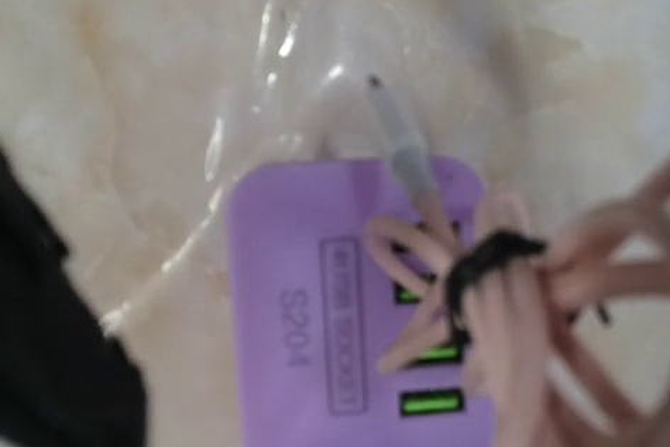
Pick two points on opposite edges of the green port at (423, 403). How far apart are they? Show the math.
Real size: about 1.2 cm
Opposite edges: (399, 405), (463, 400)
Size in pixels = sqrt((463 - 399)^2 + (405 - 400)^2) = 64 px
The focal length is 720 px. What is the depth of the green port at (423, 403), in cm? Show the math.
Distance from the camera = focal length * real size / size in pixels = 720 * 1.2 / 64 = 13.5 cm
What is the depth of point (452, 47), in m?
0.158
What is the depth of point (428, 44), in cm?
15.8
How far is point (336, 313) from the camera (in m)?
0.129
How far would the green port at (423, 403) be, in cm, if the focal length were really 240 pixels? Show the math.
Distance from the camera = focal length * real size / size in pixels = 240 * 1.2 / 64 = 4.5 cm
